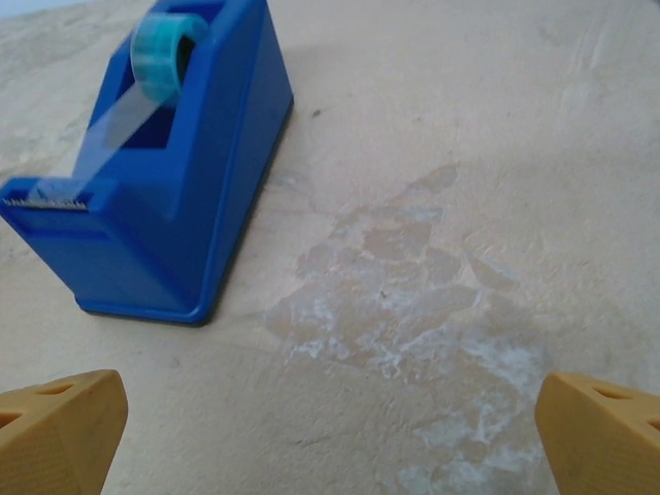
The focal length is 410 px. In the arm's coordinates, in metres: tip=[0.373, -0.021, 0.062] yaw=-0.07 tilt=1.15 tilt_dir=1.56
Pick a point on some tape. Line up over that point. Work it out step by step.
Tape: at (163, 40)
Spot straight below the gripper: (350, 442)
Offset right in the image ≈ -0.062 m
Offset up in the image ≈ 0.129 m
Image right, in the arm's axes = (cos(yaw), sin(yaw)) = (cos(-0.07), sin(-0.07)) = (0.998, -0.070)
Image up, in the arm's axes = (-sin(yaw), cos(yaw)) = (0.070, 0.998)
Move = offset right × image right + offset up × image up = -0.062 × (0.998, -0.070) + 0.129 × (0.070, 0.998) = (-0.053, 0.133) m
Goal = tip + move = (0.373, -0.021) + (-0.053, 0.133) = (0.320, 0.112) m
Distance to move = √((-0.053)² + 0.133²) = 0.143 m
Lined up before moving (within 0.02 m)? 0.143 ≥ 0.02, so no
